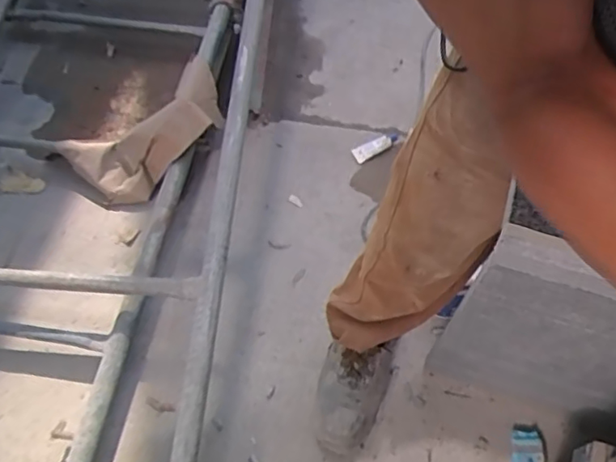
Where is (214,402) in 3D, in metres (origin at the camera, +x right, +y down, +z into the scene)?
(-0.172, 0.315, 1.078)

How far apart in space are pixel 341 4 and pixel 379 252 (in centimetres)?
94.8

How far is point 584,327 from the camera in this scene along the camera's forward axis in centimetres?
60.7

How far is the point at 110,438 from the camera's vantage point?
3.388 feet

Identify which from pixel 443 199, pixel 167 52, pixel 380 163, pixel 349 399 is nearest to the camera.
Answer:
pixel 443 199

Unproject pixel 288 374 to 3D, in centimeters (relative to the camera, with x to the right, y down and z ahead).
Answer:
(-3.6, 26.8, 109.4)

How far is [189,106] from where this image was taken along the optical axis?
1169mm

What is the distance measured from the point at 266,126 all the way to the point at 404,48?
16.02 inches

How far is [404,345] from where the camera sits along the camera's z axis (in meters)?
1.094

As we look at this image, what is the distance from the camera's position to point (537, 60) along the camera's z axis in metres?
0.288

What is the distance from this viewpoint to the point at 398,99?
138.5 centimetres

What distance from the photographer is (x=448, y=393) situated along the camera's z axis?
106.6 centimetres

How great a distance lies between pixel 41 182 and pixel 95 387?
1.717 feet

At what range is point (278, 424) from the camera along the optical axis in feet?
3.442

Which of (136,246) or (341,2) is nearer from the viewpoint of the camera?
(136,246)

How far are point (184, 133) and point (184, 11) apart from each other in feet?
1.669

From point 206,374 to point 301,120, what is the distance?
0.653 m

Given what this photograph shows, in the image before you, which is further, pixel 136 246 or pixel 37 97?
pixel 37 97

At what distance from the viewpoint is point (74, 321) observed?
3.881 feet

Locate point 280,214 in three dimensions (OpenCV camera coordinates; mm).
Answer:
(-59, -35, 1246)

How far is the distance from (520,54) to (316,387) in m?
0.875

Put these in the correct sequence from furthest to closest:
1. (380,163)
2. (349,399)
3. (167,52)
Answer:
(167,52)
(380,163)
(349,399)
